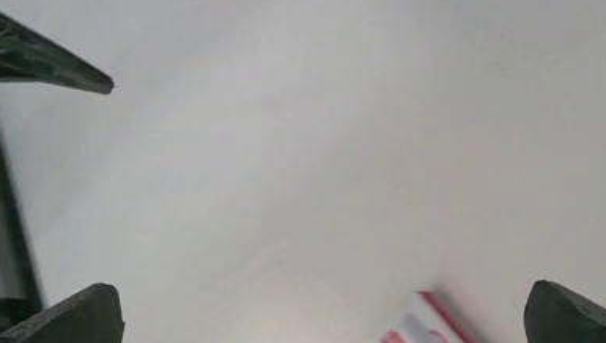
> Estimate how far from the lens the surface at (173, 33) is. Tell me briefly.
Close to 48.8 centimeters.
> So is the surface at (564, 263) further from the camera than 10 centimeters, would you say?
yes
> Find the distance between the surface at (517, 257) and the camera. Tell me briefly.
Depth: 33.3 centimeters.
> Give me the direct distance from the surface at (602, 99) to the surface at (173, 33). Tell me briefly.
Estimated: 29.2 centimeters.
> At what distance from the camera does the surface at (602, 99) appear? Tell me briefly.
Roughly 33.0 centimeters from the viewpoint.
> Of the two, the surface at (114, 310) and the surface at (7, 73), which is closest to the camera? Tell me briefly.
Looks like the surface at (114, 310).
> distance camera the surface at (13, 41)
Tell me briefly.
Roughly 24.5 centimeters.
